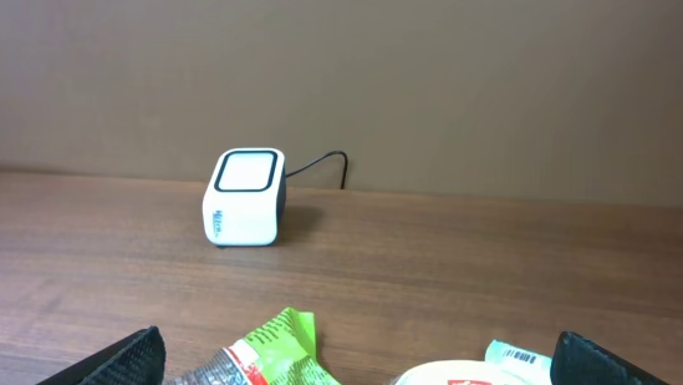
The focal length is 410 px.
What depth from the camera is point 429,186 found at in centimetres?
62.3

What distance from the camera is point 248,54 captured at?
0.60 m

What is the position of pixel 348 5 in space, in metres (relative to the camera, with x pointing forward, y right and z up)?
(0.542, 0.011, 0.248)

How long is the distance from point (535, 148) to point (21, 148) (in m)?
0.88

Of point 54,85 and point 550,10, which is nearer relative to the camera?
point 550,10

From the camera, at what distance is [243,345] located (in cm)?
29.4

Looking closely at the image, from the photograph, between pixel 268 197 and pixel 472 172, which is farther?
pixel 472 172

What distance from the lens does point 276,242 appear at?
507 mm

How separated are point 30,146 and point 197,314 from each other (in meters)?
0.59

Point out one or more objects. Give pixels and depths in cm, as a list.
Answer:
- plain beige wall [463, 65]: 54.3 cm

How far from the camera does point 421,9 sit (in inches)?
20.74

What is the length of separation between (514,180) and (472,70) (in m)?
0.17

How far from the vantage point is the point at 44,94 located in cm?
69.3

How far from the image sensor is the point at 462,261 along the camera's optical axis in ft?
1.50

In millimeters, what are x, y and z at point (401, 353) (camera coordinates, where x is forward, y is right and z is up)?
(334, 50, -135)

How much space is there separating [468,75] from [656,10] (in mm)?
228

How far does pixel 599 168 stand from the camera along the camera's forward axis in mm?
560

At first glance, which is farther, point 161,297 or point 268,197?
point 268,197
